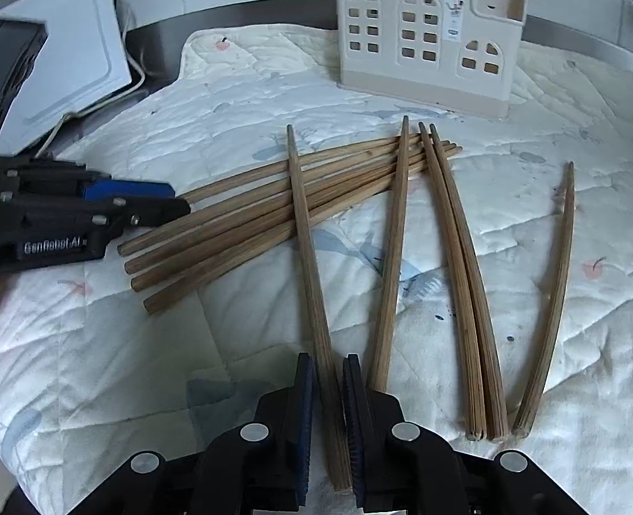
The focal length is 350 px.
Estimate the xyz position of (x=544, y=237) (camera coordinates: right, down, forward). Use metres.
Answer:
(0.129, -0.013, 0.170)

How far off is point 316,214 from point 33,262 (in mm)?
142

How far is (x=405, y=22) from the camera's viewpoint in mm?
281

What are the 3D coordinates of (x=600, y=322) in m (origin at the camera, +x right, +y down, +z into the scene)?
(0.134, 0.028, 0.125)

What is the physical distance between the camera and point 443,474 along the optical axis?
60 mm

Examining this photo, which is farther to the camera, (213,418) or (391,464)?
(213,418)

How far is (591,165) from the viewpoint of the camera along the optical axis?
236mm

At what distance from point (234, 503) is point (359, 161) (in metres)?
0.216

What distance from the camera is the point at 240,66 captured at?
46.7cm

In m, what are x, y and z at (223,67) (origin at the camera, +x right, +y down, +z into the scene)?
(-0.143, -0.294, 0.478)

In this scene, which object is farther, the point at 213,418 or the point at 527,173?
the point at 527,173

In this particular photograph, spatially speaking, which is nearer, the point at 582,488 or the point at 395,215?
the point at 582,488

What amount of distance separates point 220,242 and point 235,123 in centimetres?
17.5

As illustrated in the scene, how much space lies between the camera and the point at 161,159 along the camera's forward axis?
0.268 m

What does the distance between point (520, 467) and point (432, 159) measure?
0.196 m

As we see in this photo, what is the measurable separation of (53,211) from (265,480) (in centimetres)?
13.4

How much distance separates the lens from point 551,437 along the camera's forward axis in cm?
9.3

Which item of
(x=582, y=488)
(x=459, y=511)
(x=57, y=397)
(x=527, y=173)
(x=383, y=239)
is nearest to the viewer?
(x=459, y=511)

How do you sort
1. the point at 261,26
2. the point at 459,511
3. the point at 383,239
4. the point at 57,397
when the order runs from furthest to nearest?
1. the point at 261,26
2. the point at 383,239
3. the point at 57,397
4. the point at 459,511

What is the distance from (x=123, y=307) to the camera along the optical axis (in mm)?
156

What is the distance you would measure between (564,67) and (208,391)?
453 millimetres

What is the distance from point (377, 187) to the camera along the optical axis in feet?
0.678

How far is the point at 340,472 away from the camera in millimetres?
96
